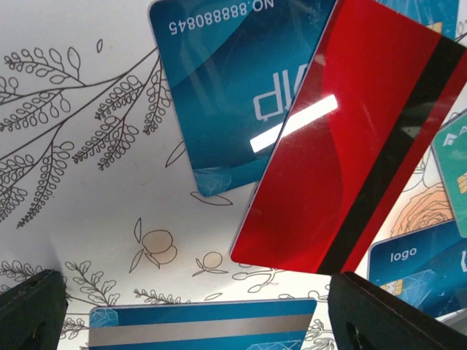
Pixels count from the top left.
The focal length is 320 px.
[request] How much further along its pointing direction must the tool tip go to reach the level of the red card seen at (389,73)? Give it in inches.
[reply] That'd be 1.0 inches.
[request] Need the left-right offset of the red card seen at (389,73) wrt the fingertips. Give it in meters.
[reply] From here, 0.056 meters right.
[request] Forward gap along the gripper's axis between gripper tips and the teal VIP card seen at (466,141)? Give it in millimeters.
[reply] Roughly 32 millimeters ahead of the tips.
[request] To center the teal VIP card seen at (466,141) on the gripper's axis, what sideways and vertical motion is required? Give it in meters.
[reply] The gripper should go 0.093 meters right and 0.036 meters up.
